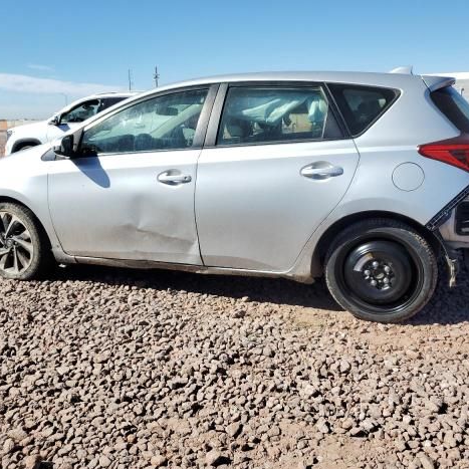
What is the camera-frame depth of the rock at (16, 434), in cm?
252.9
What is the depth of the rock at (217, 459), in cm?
235.2
